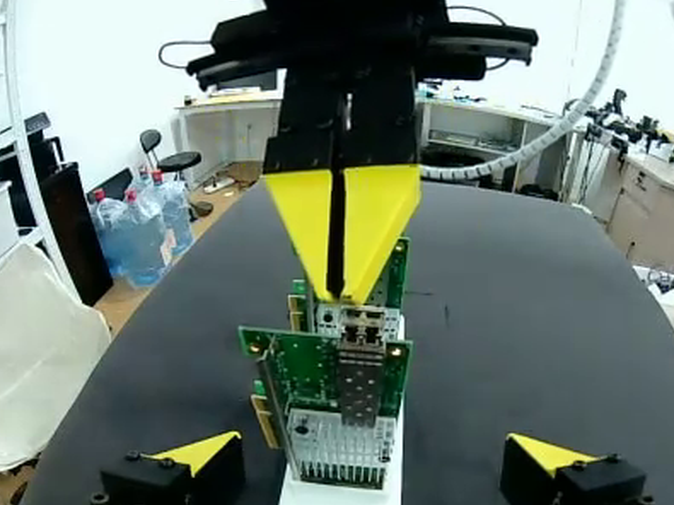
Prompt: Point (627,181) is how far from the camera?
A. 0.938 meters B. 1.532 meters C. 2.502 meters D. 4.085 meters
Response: B.

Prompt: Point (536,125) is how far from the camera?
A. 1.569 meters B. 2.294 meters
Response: B.

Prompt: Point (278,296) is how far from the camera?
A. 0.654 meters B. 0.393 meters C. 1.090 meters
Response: B.

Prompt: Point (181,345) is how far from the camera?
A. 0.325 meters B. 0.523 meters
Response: A.

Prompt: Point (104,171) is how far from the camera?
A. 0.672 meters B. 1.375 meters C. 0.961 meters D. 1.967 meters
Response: D.

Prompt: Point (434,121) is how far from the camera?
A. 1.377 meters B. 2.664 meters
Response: B.

